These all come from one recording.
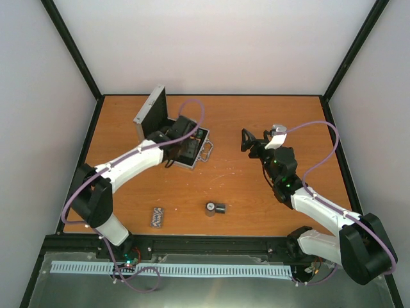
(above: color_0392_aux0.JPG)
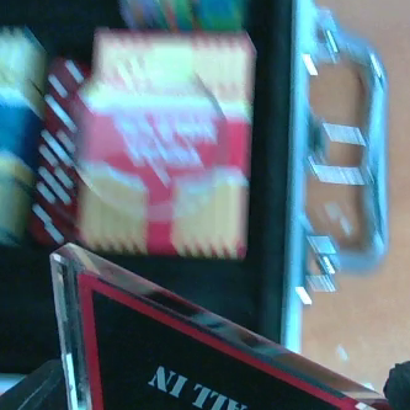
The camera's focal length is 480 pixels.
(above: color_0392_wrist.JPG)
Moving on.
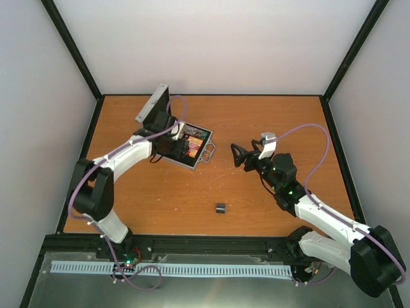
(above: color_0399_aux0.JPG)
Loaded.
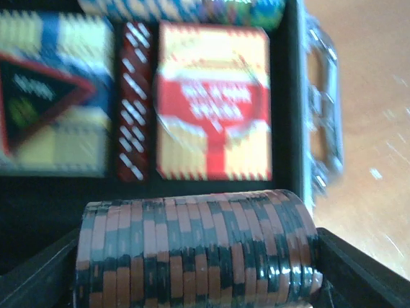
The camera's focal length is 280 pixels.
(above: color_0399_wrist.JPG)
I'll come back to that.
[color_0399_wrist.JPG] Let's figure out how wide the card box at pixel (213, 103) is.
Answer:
67 mm
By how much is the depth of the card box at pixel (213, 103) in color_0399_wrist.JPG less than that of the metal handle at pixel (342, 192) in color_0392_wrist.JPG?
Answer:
54 mm
